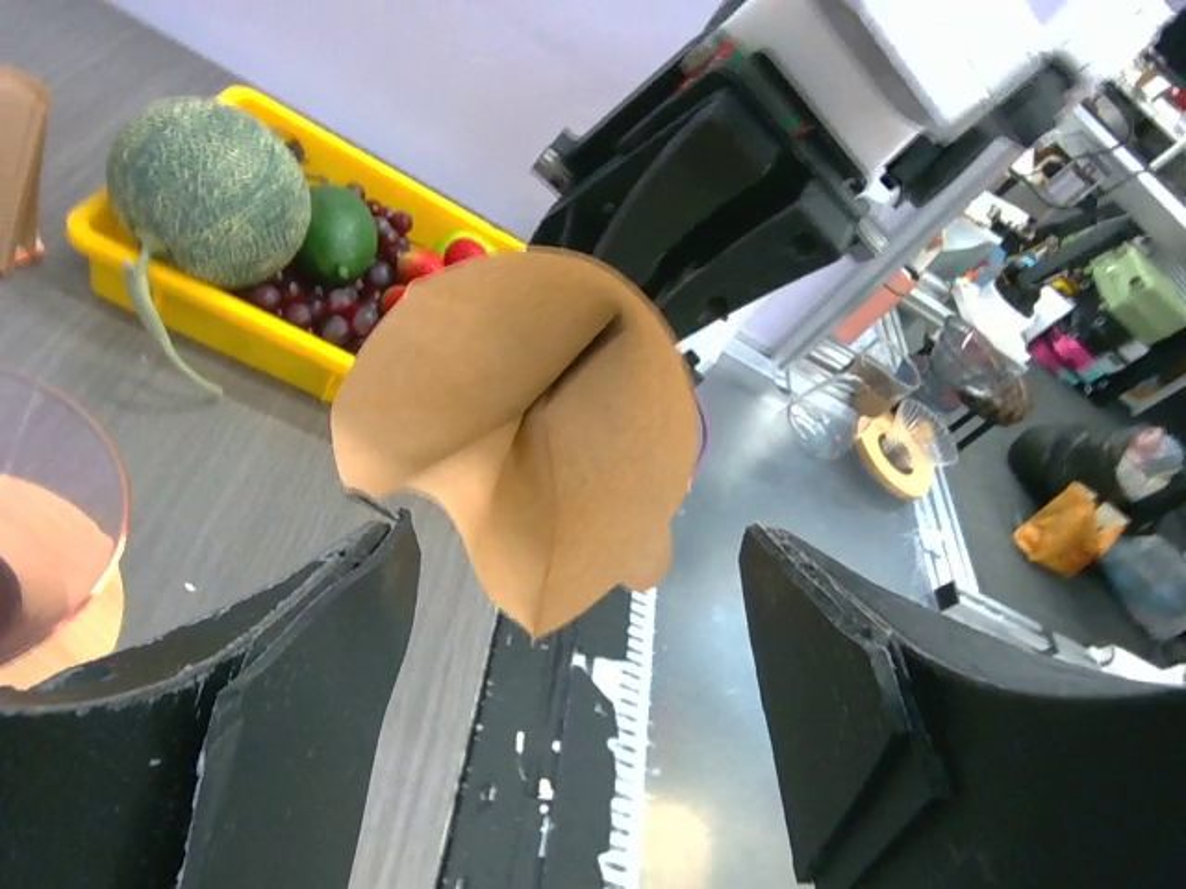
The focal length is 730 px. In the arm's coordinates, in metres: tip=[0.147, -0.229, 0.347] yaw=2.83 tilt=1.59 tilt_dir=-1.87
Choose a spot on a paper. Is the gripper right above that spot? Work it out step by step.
Paper: pixel (521, 389)
Going straight down, the gripper lands at: (271, 861)
Offset right in the picture ≈ -0.003 m
Offset up in the picture ≈ 0.066 m
Picture right, in the arm's axes = (cos(yaw), sin(yaw)) = (cos(2.83), sin(2.83)) = (-0.952, 0.307)
Picture up, in the arm's axes = (-sin(yaw), cos(yaw)) = (-0.307, -0.952)
Move = offset right × picture right + offset up × picture up = -0.003 × (-0.952, 0.307) + 0.066 × (-0.307, -0.952) = (-0.017, -0.064) m
Goal = tip + move = (0.147, -0.229) + (-0.017, -0.064) = (0.130, -0.293) m
Length of the move = √((-0.017)² + (-0.064)²) = 0.066 m
Lined up (within 0.02 m)? 0.066 ≥ 0.02, so no
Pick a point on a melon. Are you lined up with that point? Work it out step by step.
Melon: pixel (208, 186)
Going straight down, the gripper lands at: (271, 861)
Offset right in the picture ≈ -0.149 m
Offset up in the picture ≈ 0.321 m
Picture right, in the arm's axes = (cos(yaw), sin(yaw)) = (cos(2.83), sin(2.83)) = (-0.952, 0.307)
Picture up, in the arm's axes = (-sin(yaw), cos(yaw)) = (-0.307, -0.952)
Move = offset right × picture right + offset up × picture up = -0.149 × (-0.952, 0.307) + 0.321 × (-0.307, -0.952) = (0.043, -0.351) m
Goal = tip + move = (0.147, -0.229) + (0.043, -0.351) = (0.190, -0.580) m
Length of the move = √(0.043² + (-0.351)²) = 0.354 m
Lined up (within 0.02 m)? 0.354 ≥ 0.02, so no
